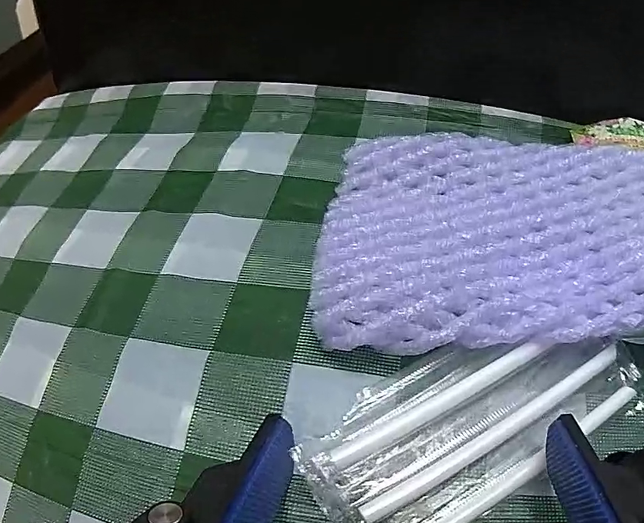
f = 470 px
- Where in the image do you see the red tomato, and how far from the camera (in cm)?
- There isn't a red tomato in this view.
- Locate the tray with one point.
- I don't see any tray in this image.
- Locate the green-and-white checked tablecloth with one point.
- (38, 293)
